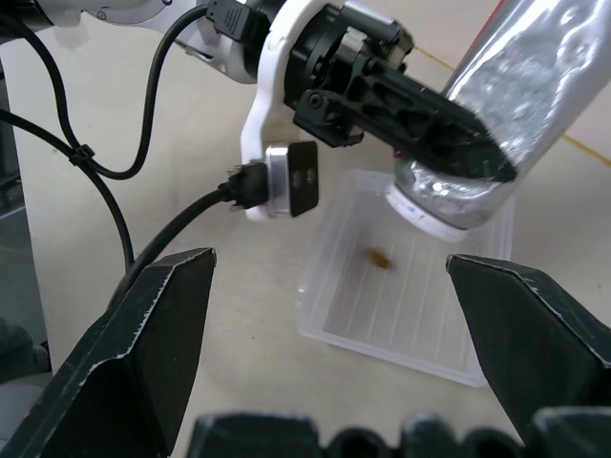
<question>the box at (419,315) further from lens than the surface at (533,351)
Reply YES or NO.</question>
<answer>YES</answer>
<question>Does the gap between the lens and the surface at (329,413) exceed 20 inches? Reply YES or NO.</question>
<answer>NO</answer>
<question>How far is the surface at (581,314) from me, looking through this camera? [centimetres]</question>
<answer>~6.5 centimetres</answer>
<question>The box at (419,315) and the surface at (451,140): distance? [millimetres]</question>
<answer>~122 millimetres</answer>
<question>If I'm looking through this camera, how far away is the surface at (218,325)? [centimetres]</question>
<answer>~24.8 centimetres</answer>
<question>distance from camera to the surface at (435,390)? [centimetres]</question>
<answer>~20.4 centimetres</answer>
